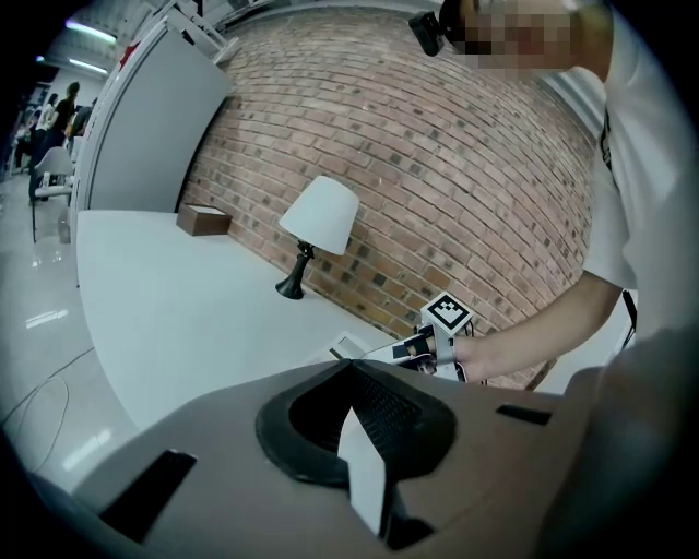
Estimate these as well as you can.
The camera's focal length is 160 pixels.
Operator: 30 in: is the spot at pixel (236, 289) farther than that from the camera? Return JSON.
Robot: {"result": false}
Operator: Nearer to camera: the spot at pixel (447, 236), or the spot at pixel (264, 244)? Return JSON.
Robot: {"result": "spot at pixel (447, 236)"}
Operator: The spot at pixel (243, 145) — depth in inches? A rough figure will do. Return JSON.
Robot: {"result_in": 22}
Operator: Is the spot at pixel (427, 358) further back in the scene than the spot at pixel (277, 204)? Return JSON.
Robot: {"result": false}
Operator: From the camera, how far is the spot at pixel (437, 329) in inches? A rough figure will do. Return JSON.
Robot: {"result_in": 8}
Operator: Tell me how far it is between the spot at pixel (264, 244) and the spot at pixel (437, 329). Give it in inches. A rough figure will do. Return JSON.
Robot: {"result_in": 27}
